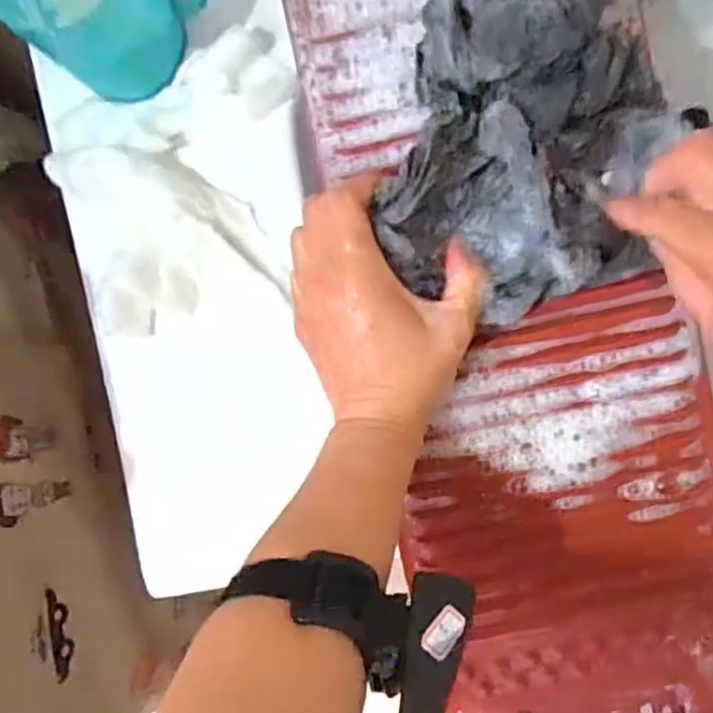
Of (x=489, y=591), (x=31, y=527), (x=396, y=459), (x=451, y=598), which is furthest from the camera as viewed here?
(x=31, y=527)

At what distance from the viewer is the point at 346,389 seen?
39.0 cm

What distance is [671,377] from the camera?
392 mm

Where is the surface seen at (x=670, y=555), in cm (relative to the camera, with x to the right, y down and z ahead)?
(19.0, 12.0, 38.8)

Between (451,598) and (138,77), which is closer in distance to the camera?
(451,598)

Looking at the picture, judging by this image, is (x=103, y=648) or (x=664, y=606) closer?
(x=664, y=606)

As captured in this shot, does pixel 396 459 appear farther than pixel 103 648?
No

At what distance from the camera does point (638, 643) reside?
1.274ft

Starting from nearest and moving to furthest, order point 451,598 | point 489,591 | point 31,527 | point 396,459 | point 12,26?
1. point 451,598
2. point 396,459
3. point 489,591
4. point 12,26
5. point 31,527

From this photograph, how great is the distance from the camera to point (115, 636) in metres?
0.596

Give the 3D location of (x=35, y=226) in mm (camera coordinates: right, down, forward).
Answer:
(-253, -98, 622)

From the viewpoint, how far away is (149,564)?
475 millimetres

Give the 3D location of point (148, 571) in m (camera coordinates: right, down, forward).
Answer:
(-0.138, 0.147, 0.474)

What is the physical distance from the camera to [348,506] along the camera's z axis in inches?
13.44

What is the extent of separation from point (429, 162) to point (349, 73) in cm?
10.1

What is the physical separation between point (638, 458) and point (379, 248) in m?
0.191

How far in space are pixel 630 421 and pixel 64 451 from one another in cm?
44.1

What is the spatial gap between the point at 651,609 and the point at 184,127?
1.379ft

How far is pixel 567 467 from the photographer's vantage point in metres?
0.394

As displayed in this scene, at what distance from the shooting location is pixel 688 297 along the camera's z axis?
1.139 ft

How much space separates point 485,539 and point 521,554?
2.4 centimetres

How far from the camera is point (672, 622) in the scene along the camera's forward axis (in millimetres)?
385

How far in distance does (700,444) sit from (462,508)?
0.146 metres
